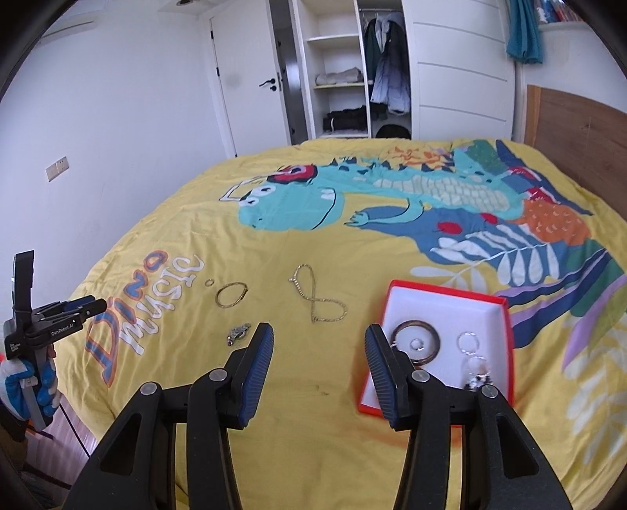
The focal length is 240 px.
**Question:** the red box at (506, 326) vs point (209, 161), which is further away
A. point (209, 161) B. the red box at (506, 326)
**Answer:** A.

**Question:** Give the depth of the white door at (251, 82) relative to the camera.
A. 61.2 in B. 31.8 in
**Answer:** A.

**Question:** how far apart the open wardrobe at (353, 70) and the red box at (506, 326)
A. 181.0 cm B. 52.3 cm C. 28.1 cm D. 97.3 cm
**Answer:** A.

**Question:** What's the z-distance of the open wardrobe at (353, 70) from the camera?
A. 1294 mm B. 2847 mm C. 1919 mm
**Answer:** A.

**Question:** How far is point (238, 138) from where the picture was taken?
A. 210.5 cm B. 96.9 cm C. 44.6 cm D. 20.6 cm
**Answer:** A.

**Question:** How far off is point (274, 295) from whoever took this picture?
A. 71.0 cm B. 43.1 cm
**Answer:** B.

